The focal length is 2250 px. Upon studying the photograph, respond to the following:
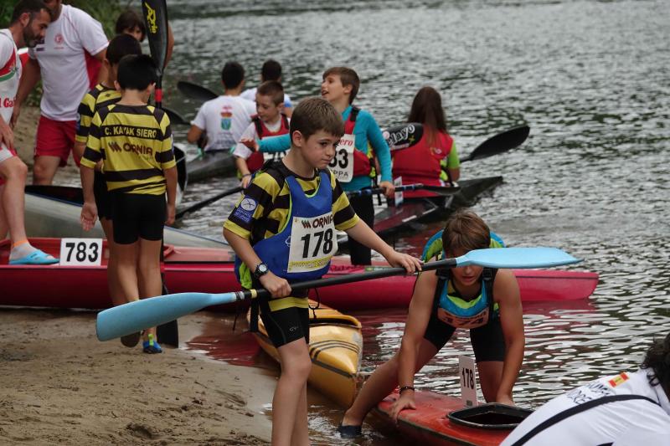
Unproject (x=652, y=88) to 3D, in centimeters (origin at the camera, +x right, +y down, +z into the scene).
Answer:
(503, -213, 3559)

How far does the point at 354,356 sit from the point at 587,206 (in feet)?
31.3

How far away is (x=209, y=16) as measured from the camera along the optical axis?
257 feet

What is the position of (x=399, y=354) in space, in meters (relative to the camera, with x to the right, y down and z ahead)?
(0.30, 0.62, 10.55)

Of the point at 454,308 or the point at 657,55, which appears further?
the point at 657,55

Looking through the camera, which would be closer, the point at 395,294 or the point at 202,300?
the point at 202,300

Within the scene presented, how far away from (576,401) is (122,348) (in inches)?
267

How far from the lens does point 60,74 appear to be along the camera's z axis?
17.0m

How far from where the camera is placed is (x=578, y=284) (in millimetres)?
15531

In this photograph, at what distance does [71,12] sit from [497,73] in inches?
1016

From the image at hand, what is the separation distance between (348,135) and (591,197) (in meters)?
7.54

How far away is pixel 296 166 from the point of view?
368 inches

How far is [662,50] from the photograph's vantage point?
147ft

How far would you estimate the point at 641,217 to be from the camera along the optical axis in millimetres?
20266

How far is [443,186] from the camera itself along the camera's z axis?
20.1 metres

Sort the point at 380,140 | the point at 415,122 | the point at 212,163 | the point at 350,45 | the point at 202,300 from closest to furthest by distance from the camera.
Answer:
the point at 202,300, the point at 380,140, the point at 415,122, the point at 212,163, the point at 350,45

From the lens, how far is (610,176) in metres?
24.0

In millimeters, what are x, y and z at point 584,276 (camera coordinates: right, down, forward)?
(1733, 372, 15586)

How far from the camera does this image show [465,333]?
14398 mm

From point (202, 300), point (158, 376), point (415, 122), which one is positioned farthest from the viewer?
point (415, 122)

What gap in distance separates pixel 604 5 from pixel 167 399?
191 feet

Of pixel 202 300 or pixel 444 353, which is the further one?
pixel 444 353

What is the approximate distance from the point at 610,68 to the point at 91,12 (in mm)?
9402
